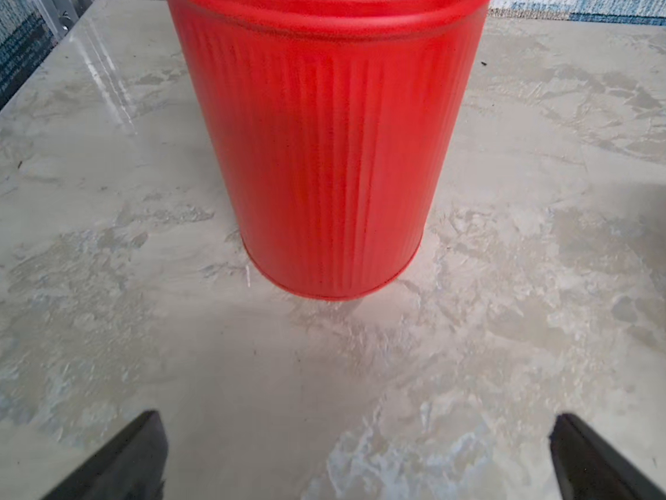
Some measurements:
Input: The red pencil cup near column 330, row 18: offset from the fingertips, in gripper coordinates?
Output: 8 mm left, 85 mm up, 40 mm forward
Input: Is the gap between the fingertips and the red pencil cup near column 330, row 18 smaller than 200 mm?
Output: yes
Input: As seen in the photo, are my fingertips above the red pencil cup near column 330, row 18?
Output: no
